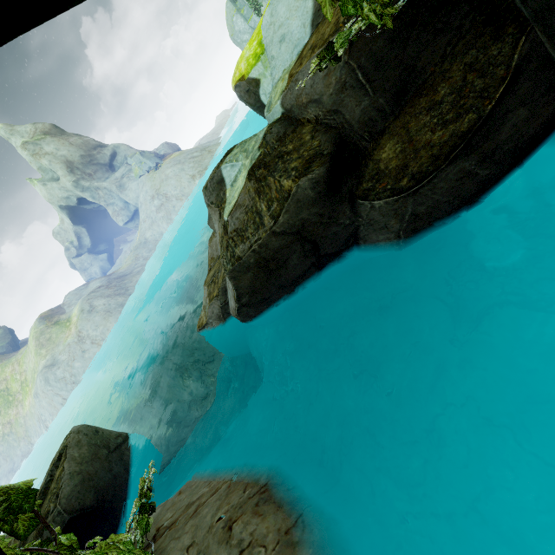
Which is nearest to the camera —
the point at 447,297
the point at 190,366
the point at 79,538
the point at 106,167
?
the point at 447,297

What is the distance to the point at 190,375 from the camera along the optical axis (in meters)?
24.8

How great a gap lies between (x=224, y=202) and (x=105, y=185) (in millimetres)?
60190

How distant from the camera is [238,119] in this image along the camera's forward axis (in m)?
72.4

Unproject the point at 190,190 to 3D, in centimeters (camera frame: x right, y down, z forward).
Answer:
(-1382, -1382, 4400)

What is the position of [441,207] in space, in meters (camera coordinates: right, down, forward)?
(1.83, -0.78, 3.09)

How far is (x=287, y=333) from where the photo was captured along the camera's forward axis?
5.39m

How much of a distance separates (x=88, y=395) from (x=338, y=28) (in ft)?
125

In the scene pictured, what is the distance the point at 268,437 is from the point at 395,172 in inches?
162

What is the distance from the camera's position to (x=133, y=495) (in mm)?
6402

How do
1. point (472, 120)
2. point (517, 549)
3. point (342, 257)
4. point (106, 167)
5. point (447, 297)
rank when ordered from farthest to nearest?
point (106, 167) > point (342, 257) > point (447, 297) > point (472, 120) > point (517, 549)

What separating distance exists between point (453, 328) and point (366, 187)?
1.94m

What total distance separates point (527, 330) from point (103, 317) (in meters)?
38.5

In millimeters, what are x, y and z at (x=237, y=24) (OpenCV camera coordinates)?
(-5549, -34786, 38188)

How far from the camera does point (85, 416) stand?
30.0 metres

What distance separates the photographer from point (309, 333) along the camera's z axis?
4.88 meters

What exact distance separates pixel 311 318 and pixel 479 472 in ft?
10.0

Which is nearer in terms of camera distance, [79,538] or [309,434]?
[309,434]

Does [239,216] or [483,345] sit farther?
[239,216]

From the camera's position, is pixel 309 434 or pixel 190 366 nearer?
pixel 309 434

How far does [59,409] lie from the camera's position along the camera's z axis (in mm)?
31172

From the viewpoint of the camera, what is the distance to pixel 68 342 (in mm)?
33031

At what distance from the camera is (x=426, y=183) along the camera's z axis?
293 centimetres
